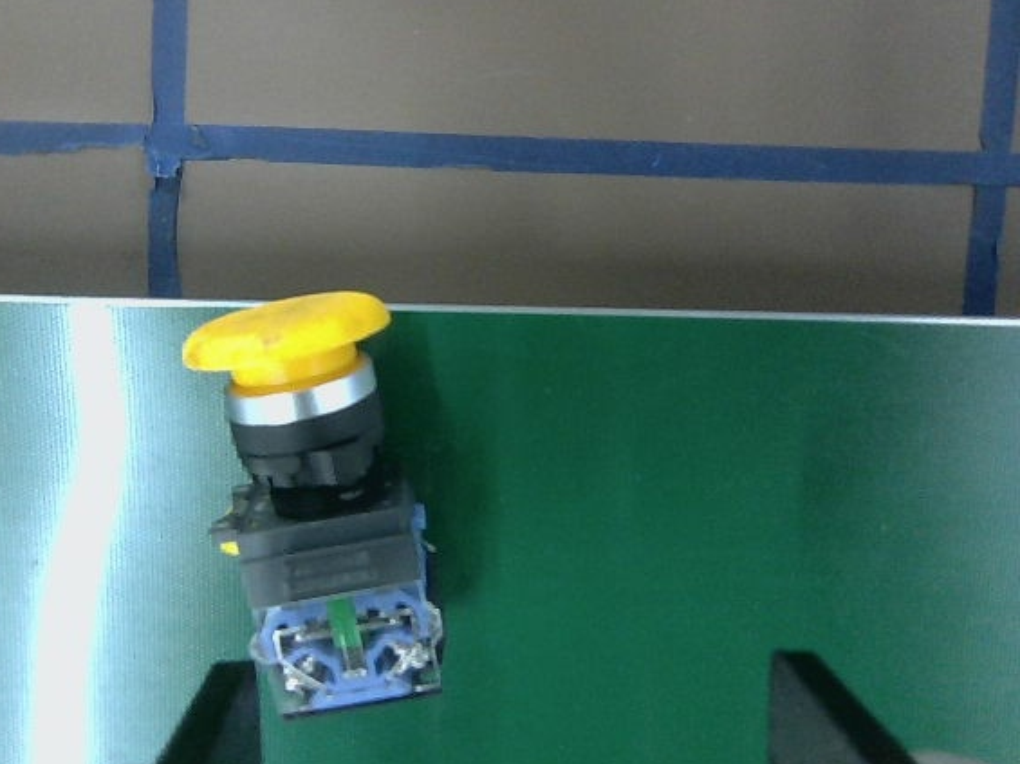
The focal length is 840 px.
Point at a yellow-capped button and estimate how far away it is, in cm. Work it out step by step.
Location: (291, 344)
Edges: (186, 365), (386, 325)
Apparent span = sqrt((386 - 186)^2 + (365 - 325)^2) = 204 px
Real span: about 4.0 cm
Depth = focal length * real span / apparent span = 840 * 4.0 / 204 = 16.5 cm
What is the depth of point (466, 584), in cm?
18.9
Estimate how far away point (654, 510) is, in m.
0.19
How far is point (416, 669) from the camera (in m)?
0.17
